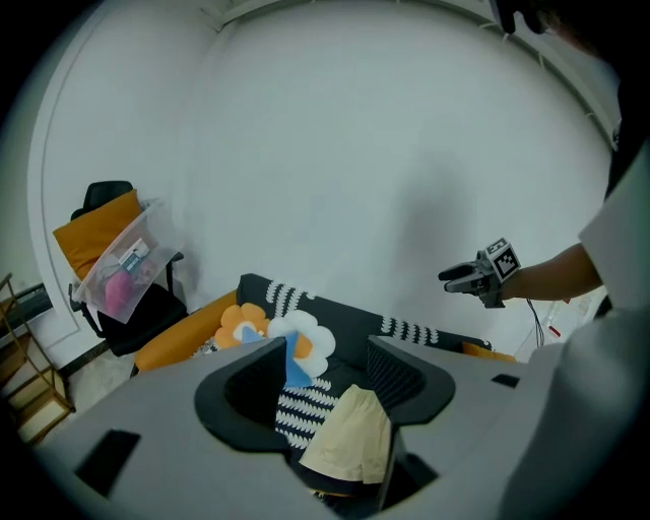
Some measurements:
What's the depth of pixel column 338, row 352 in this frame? ~27.5 inches
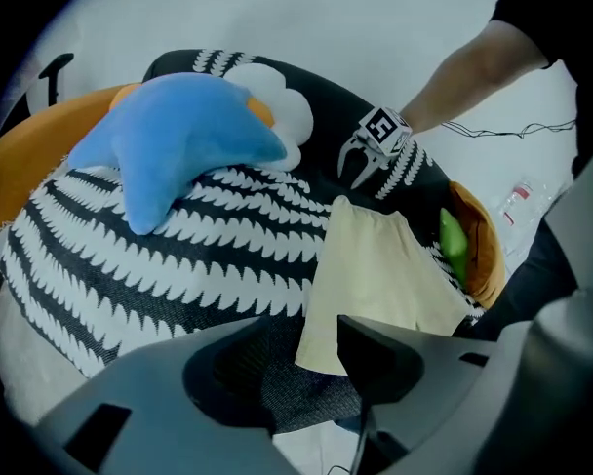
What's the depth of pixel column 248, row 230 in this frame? ~6.8 inches
